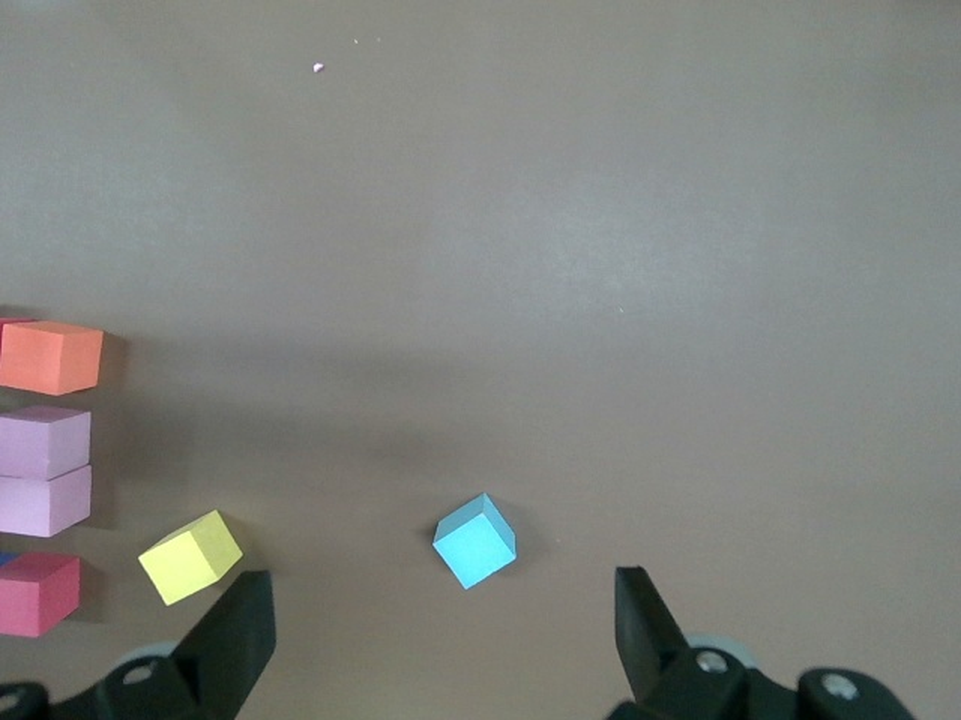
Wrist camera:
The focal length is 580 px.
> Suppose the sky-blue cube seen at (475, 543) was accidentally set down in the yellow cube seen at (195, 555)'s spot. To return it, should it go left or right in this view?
Right.
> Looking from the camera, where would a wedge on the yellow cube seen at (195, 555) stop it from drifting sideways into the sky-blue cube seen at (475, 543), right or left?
Right.
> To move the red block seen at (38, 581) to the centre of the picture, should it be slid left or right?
Right.
